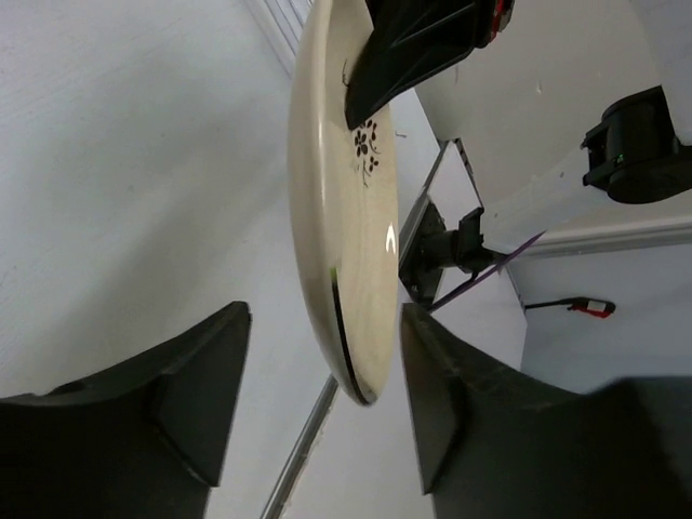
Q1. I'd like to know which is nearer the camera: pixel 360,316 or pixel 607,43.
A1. pixel 360,316

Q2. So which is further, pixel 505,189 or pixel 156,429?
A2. pixel 505,189

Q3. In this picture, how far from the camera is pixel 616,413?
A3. ~36 mm

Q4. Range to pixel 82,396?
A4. ~67 mm

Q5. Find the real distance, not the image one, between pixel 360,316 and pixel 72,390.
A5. ~123 mm

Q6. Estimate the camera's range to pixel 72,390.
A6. ~73 mm

